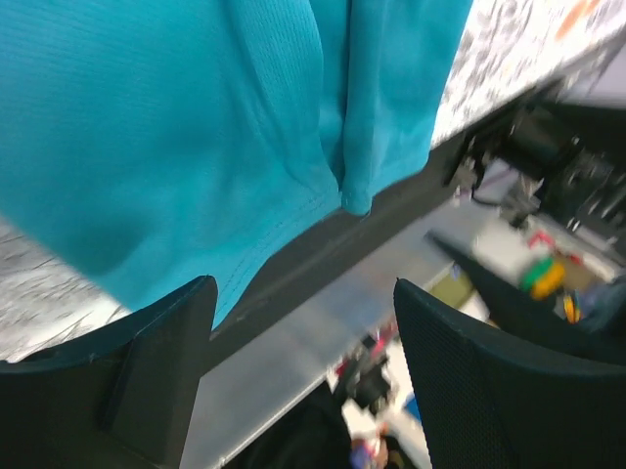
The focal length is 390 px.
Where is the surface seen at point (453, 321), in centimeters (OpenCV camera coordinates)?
(3.7, 2.1, 9.5)

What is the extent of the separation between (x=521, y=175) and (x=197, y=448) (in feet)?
1.64

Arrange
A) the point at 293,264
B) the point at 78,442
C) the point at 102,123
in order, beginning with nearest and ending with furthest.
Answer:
the point at 78,442, the point at 102,123, the point at 293,264

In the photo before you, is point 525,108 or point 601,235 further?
point 525,108

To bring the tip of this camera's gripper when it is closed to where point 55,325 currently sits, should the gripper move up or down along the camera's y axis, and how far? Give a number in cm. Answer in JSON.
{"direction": "down", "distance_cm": 2.0}

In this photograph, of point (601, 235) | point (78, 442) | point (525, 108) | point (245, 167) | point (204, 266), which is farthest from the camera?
point (525, 108)

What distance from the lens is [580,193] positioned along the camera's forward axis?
35.9cm

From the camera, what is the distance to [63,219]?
0.414 ft

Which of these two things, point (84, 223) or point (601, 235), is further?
point (601, 235)

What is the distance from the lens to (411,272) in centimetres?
61.9

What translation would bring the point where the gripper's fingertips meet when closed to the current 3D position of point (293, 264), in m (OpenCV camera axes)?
(-0.007, 0.002, 0.143)

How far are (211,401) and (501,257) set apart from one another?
2559mm

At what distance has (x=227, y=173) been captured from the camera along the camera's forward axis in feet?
0.55

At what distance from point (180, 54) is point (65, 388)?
0.10 m

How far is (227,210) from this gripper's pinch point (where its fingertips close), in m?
0.06

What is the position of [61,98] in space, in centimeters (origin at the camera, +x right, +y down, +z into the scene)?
(-6.6, -3.8, 10.2)

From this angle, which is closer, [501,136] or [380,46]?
[380,46]

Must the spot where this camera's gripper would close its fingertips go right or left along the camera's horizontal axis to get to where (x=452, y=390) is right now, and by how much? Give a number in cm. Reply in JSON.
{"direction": "right", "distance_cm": 3.5}

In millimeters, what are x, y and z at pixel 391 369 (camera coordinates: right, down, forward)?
(226, 345, 1001)

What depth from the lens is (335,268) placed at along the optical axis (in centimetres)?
35.8

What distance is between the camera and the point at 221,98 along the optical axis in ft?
0.46

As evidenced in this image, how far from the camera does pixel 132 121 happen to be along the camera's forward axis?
0.395 ft

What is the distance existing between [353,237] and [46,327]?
23.7 centimetres

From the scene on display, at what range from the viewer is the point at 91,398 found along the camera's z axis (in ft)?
0.21

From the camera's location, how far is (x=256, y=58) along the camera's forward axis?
0.447ft

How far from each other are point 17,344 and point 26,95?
112 mm

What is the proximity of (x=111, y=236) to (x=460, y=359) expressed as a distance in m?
0.13
